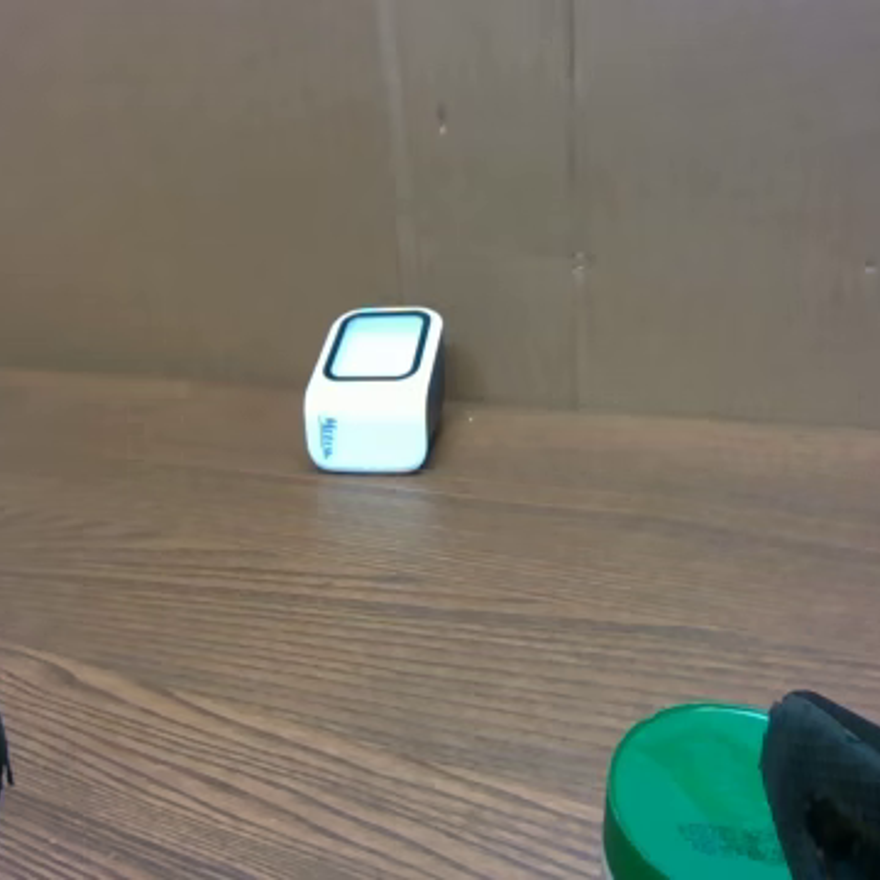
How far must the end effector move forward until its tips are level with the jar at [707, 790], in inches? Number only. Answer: 3.1
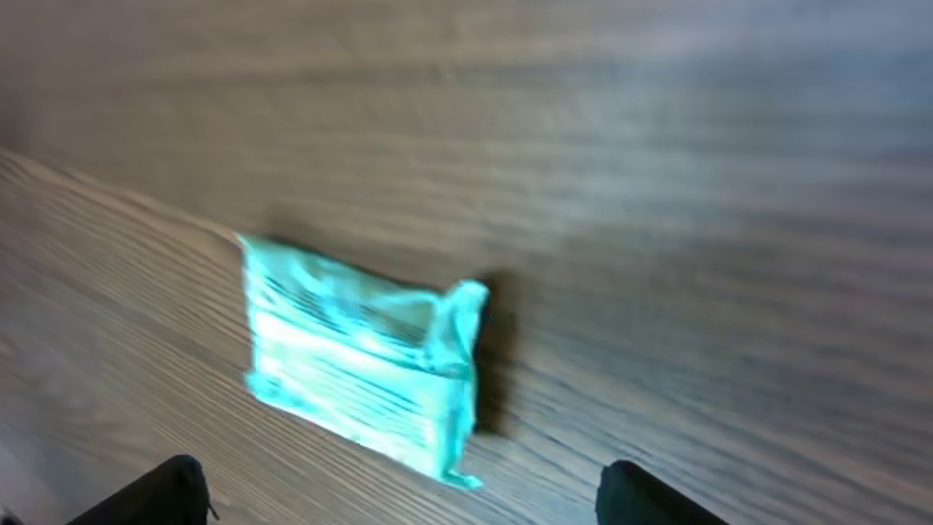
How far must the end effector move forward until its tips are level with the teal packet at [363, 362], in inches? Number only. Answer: 3.9
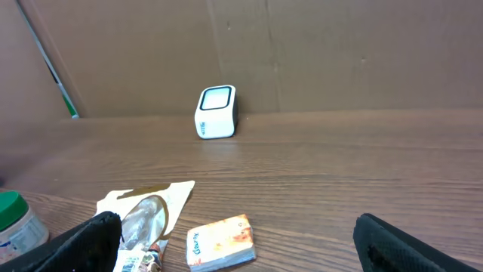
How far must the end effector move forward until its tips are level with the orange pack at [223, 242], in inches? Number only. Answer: 5.2
